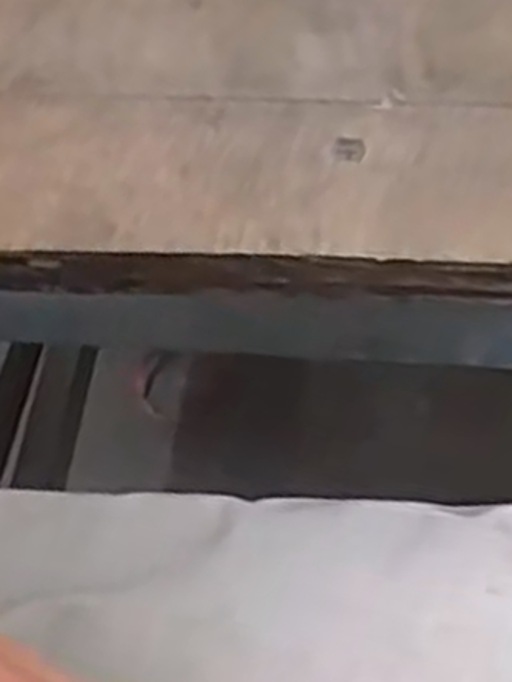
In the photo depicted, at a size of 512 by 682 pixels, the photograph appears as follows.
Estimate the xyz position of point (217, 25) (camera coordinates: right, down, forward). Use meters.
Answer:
(-0.010, -0.086, 0.327)

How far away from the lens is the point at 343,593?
254 millimetres

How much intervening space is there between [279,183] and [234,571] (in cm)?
8.9

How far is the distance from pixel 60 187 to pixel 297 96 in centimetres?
6.4

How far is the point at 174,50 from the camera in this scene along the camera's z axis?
1.035ft

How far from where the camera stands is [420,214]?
27.7 cm

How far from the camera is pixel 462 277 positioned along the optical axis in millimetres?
273

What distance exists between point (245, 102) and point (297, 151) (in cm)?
2.2

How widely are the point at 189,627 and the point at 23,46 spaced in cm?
16.0

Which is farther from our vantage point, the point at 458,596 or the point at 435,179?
the point at 435,179

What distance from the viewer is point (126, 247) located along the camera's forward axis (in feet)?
0.916

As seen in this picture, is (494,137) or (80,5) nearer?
(494,137)

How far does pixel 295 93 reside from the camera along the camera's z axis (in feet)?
1.003

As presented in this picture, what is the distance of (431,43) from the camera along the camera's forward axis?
1.018 ft

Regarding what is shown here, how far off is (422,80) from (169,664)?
0.151 m

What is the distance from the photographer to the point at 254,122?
0.301 metres

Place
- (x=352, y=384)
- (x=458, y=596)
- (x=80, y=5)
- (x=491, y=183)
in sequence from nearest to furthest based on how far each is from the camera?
(x=458, y=596), (x=491, y=183), (x=80, y=5), (x=352, y=384)

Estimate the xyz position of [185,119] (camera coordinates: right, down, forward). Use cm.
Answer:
(-1.8, -5.5, 30.1)

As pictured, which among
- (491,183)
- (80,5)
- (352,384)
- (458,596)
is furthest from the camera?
(352,384)

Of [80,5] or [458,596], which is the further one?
[80,5]

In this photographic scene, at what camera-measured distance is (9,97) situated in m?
0.309

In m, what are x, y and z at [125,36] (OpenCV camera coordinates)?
(-0.035, -0.081, 0.321)

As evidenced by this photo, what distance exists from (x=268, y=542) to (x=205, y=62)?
4.82 inches
